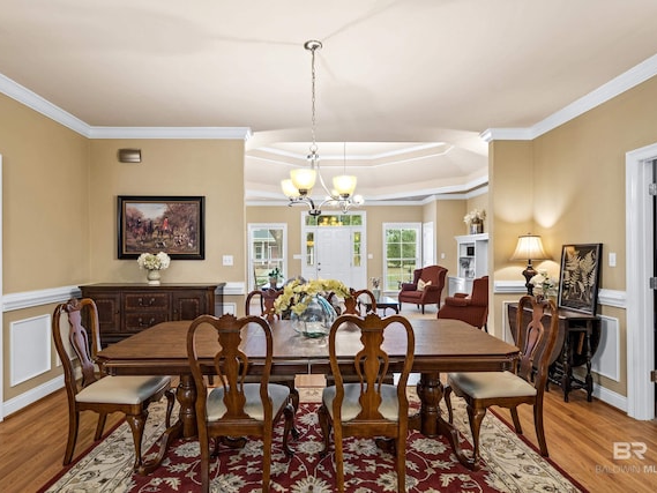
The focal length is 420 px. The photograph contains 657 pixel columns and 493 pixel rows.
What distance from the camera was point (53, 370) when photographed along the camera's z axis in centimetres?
392

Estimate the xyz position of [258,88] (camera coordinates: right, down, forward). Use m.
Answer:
(-0.58, -1.31, 3.50)

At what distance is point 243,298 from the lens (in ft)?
15.2

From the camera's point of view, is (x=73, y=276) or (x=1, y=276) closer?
(x=1, y=276)

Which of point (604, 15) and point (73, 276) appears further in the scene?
point (73, 276)

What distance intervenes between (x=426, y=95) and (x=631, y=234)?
6.44 ft

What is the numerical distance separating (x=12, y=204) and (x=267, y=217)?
7098 millimetres

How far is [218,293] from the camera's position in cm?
440

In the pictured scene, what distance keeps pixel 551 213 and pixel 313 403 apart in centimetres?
306

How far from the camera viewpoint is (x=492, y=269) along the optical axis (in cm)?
471

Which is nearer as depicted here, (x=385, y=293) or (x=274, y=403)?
(x=274, y=403)

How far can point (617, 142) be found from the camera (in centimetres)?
350

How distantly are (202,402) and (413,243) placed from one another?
8926mm

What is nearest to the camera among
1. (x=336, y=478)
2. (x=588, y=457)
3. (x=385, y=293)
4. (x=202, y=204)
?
(x=336, y=478)

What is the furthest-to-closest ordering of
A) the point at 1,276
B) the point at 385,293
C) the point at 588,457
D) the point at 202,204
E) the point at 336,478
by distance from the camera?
the point at 385,293, the point at 202,204, the point at 1,276, the point at 588,457, the point at 336,478

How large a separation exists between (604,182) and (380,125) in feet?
6.92

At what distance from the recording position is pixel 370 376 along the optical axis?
2.15 meters

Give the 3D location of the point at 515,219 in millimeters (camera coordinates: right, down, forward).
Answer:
(2063, -293, 4726)

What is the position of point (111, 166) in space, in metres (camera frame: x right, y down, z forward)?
(-2.37, -0.87, 4.59)

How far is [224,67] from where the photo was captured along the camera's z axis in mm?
3122

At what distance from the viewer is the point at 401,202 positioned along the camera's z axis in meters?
10.5

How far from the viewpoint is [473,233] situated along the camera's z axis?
27.1ft

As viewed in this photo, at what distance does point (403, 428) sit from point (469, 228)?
7343 millimetres
